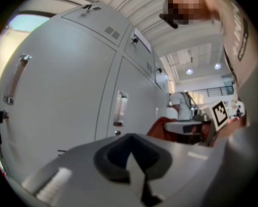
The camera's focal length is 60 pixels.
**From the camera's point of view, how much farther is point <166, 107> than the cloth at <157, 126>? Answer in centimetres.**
Point <166, 107> is farther by 42.9cm.

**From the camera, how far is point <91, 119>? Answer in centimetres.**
Roughly 13.7cm from the viewpoint.

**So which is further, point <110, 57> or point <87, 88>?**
I'd go with point <110, 57>.

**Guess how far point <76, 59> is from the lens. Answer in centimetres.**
It's roughly 11.1cm from the lens.

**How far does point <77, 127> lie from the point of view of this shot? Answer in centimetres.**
11.3cm, roughly.

